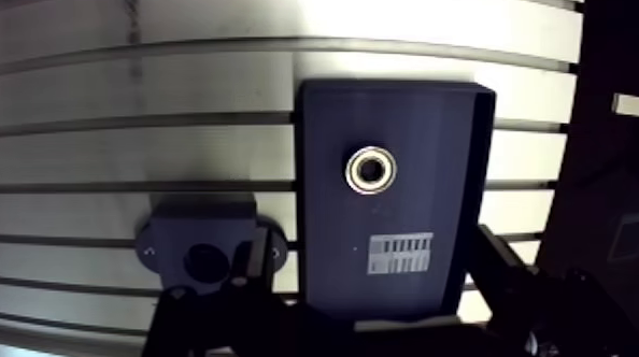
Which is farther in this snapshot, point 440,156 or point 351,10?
point 440,156

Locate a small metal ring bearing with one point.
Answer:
[370,169]

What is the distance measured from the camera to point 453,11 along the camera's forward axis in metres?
0.253

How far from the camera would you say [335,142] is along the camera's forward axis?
0.278 m

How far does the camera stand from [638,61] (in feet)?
4.080

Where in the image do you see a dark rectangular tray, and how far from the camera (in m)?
(427,124), 0.277 m

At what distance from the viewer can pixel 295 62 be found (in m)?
0.261

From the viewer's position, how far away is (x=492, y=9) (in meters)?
0.253

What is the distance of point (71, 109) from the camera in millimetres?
256

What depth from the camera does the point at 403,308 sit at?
339 millimetres

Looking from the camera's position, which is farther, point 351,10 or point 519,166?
point 519,166

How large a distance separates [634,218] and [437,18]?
1.954 m

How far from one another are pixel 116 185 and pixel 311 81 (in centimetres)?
16.5

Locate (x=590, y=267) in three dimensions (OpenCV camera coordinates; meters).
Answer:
(1.288, 0.407, 1.618)

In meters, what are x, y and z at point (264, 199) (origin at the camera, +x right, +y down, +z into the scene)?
(-0.040, 0.015, 0.297)

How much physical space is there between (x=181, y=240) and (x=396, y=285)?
0.573 ft

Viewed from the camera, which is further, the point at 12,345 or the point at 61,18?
the point at 12,345

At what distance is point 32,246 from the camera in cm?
29.6

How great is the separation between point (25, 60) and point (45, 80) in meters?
0.027
